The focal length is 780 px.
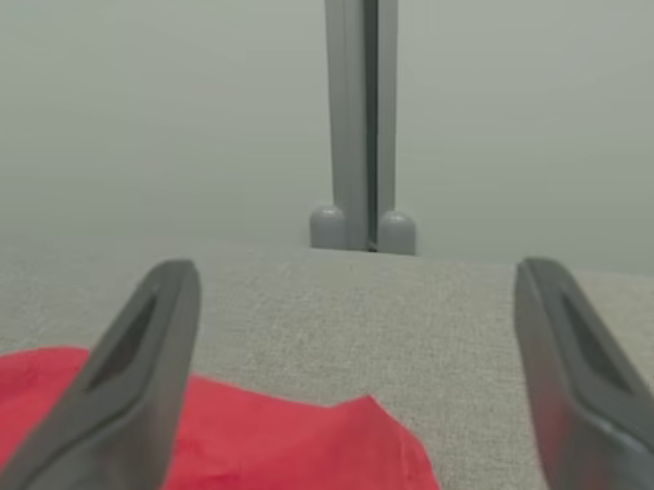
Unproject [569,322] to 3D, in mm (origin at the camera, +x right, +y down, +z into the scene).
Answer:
(28, 9, 92)

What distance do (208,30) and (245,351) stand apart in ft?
1.563

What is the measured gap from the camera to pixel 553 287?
9.7 centimetres

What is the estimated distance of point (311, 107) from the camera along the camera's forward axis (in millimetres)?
795

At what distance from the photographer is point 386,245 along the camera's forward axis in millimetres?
838

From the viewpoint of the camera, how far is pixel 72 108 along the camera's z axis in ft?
2.798

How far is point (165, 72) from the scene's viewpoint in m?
0.810

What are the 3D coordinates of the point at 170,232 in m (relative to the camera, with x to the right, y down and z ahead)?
(-0.181, -0.016, 0.906)

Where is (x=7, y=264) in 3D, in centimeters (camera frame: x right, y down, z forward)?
(-20.0, 1.1, 49.2)

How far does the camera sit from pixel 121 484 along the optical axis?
7.9 centimetres

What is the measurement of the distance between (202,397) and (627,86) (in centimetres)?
57.1

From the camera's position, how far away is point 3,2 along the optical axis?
0.808 meters

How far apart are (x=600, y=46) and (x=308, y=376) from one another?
1.578ft

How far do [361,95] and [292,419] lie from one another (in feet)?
1.794

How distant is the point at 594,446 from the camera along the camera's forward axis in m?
0.079

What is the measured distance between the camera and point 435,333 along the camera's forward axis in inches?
15.96

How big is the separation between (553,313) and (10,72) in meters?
0.864

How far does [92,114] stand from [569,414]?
0.835 meters
